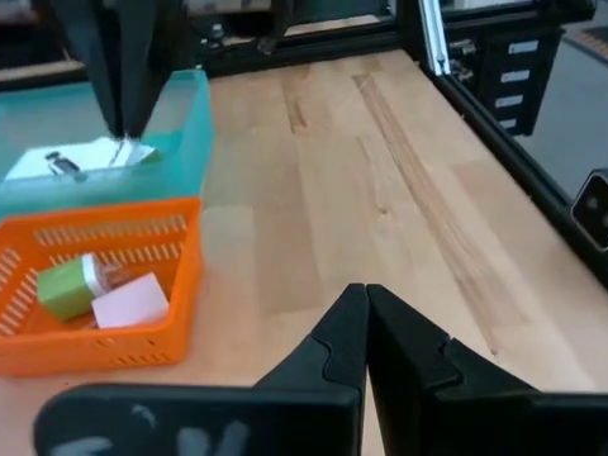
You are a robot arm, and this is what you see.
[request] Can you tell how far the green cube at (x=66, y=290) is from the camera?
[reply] 28.1 centimeters.
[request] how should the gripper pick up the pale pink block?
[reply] close gently on two opposite sides of it and lift straight up so it clears the walls around it.
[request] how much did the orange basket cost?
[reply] i can't tell the price of the basket from a photo.
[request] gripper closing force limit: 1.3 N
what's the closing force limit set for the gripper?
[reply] 1.3 N
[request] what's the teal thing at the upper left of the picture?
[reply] an open plastic bin
